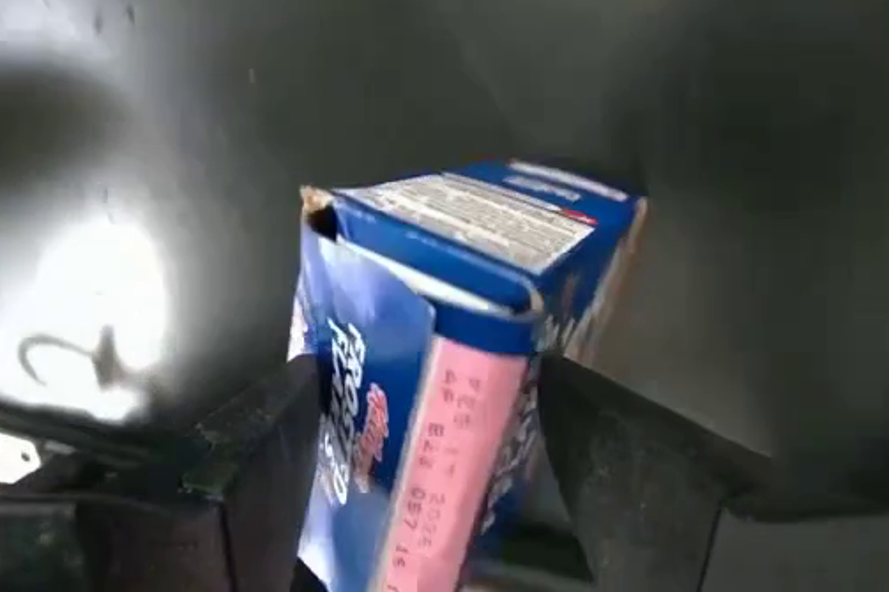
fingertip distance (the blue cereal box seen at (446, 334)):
3 centimetres
